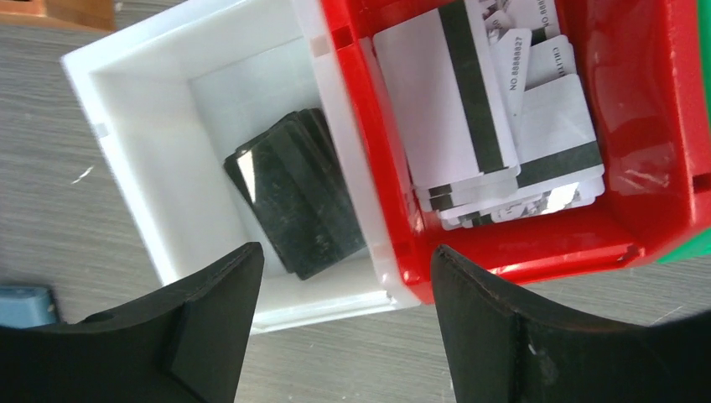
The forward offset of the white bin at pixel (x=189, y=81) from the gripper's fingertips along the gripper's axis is 13 centimetres.
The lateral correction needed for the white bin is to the left.
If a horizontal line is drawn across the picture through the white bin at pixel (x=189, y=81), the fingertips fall below it.
